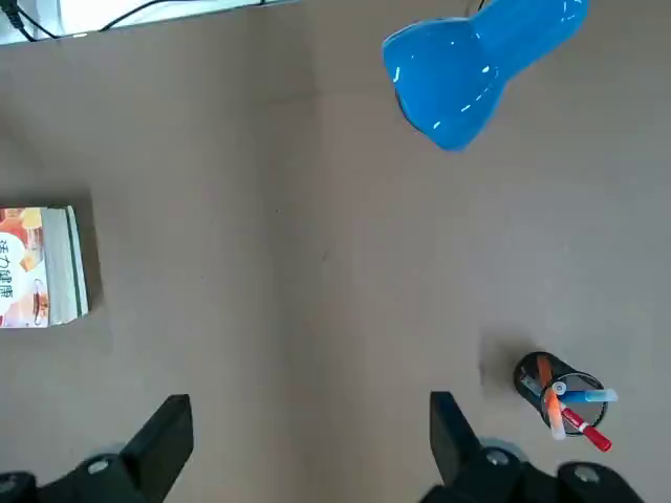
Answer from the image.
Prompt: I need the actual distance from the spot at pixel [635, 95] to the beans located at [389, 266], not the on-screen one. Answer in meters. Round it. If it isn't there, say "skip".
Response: skip

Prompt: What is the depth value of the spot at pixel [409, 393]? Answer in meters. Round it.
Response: 0.64 metres

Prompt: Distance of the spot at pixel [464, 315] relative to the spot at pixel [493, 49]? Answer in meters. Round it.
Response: 0.43 metres

